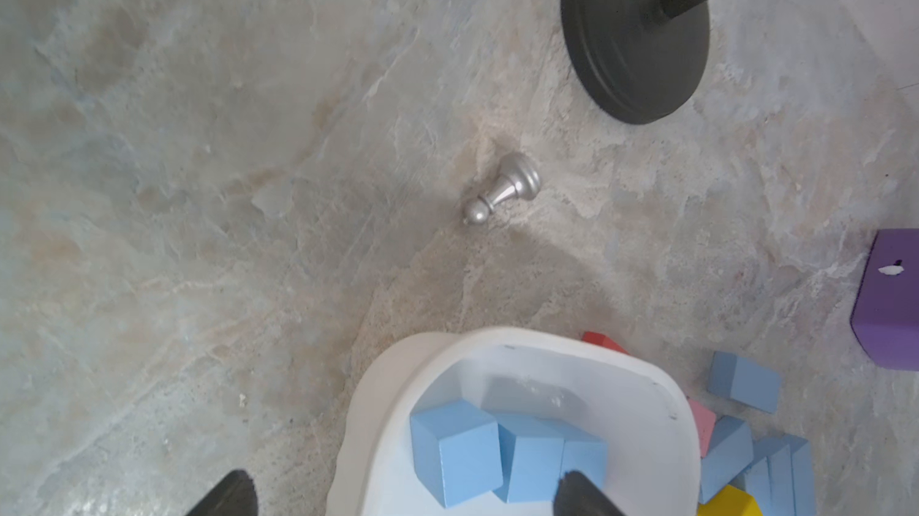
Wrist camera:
**Question:** Lateral offset direction of the light blue building block at pixel (x=531, y=442) relative to the TCP: left or right?
**Answer:** Right

**Question:** Looking down the gripper's axis, how far ahead of the tips is the light blue building block at pixel (x=531, y=442)? (Unit: mm) A rough figure will do. Say it as you would aloud.
**Answer:** Sixty-eight millimetres

